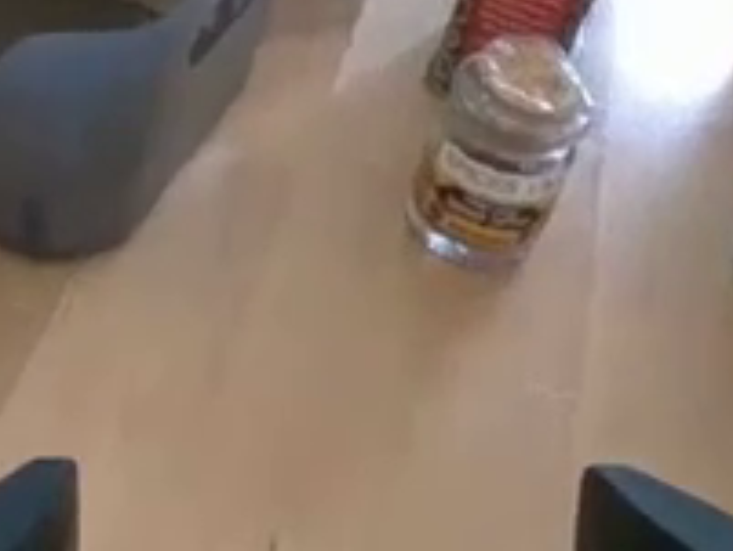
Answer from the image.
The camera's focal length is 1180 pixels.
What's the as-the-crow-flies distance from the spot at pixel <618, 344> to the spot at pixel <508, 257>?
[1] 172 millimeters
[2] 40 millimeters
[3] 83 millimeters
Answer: 2
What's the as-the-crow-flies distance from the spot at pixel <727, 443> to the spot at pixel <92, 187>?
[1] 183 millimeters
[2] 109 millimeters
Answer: 1
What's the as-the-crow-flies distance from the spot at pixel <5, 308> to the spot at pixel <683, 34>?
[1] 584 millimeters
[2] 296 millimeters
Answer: 2
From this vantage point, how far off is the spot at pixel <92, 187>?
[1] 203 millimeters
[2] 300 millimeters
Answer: 2
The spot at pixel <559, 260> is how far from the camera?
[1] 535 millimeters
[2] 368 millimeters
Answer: 2
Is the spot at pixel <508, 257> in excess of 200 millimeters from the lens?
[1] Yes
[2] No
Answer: 1
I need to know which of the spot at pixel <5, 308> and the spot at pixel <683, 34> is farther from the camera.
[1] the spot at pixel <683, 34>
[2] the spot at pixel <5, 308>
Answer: 1
